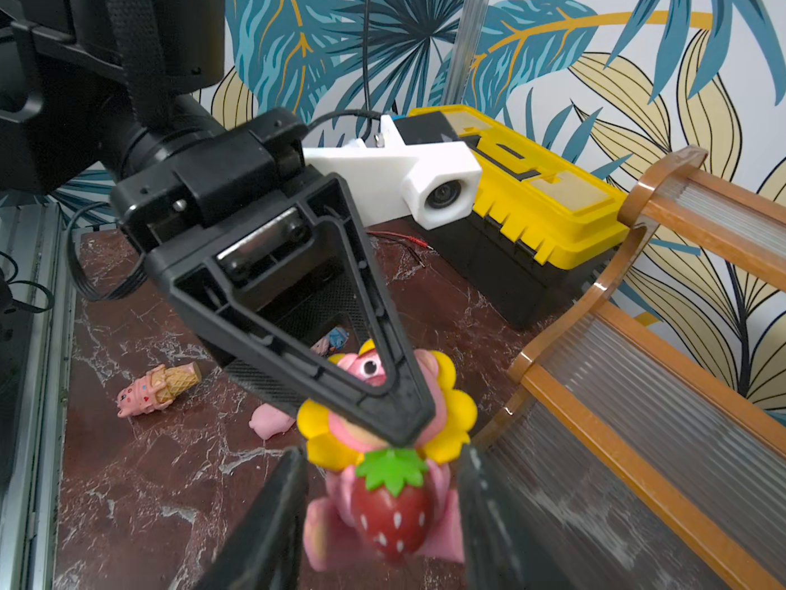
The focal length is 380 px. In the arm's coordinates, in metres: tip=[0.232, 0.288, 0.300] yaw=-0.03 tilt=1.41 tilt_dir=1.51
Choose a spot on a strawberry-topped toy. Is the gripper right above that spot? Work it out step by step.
Strawberry-topped toy: at (387, 511)
Going straight down, the gripper lands at: (374, 487)
Gap right in the image: about 0.004 m
Gap up in the image: about -0.005 m
Image right, in the arm's axes = (cos(yaw), sin(yaw)) = (cos(-0.03), sin(-0.03)) = (1.000, -0.030)
Image up, in the arm's axes = (-sin(yaw), cos(yaw)) = (0.030, 1.000)
Move = gap right * image right + gap up * image up = 0.004 * (1.000, -0.030) + (-0.005) * (0.030, 1.000) = (0.004, -0.005) m
Goal = tip + move = (0.232, 0.288) + (0.004, -0.005) = (0.236, 0.283) m
Length of the move = sqrt(0.004^2 + (-0.005)^2) = 0.006 m
Lined up (within 0.02 m)? 0.006 < 0.02, so yes
